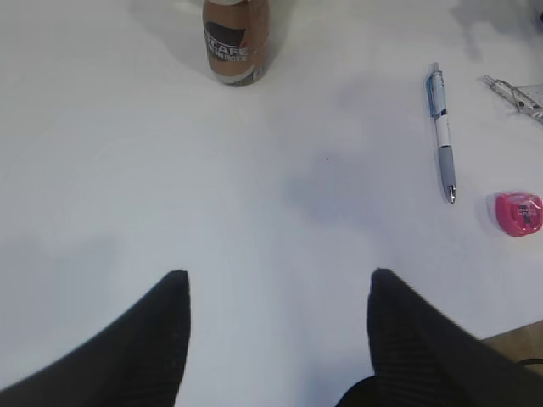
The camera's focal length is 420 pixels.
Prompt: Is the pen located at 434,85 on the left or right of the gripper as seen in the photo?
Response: right

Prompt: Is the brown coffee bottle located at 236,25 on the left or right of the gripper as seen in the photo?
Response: left

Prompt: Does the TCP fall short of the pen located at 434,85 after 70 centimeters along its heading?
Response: No.

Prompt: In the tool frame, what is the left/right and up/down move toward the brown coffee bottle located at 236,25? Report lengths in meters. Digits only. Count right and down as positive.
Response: [-0.032, -0.076]

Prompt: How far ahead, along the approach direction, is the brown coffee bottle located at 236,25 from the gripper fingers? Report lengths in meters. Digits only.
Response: 0.253

